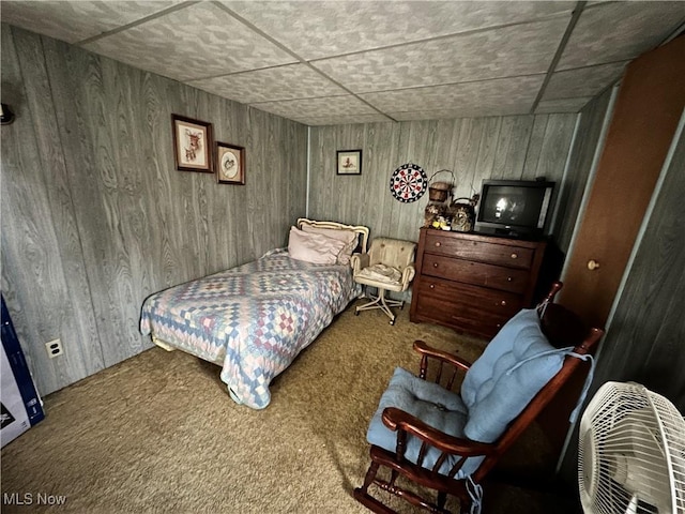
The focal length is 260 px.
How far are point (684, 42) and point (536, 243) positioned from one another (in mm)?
1492

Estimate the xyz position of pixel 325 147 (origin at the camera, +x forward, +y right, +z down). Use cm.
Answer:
(359, -23, -150)

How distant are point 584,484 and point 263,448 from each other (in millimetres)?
1448

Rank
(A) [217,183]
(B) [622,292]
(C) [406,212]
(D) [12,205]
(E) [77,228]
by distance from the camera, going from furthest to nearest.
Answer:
(C) [406,212] → (A) [217,183] → (E) [77,228] → (D) [12,205] → (B) [622,292]

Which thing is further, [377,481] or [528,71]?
[528,71]

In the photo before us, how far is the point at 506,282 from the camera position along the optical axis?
248 centimetres

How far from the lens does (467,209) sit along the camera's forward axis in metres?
2.75

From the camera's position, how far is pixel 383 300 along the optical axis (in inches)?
126

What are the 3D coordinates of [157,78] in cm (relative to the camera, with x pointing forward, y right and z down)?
(202, -142, -137)

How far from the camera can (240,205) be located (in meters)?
2.90

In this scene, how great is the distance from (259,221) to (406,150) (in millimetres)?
1954

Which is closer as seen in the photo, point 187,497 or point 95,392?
point 187,497

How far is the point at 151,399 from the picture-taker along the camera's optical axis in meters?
1.79

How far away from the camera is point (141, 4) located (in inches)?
45.6

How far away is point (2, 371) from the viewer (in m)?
1.40

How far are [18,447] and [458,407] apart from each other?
2385 millimetres

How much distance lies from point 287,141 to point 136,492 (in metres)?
3.32

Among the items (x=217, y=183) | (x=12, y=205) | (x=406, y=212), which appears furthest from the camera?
(x=406, y=212)

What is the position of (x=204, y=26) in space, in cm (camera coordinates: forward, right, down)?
(131, -69, -115)

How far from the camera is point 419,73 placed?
1754 mm

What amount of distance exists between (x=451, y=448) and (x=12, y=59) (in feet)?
9.23

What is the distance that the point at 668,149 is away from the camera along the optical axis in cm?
106
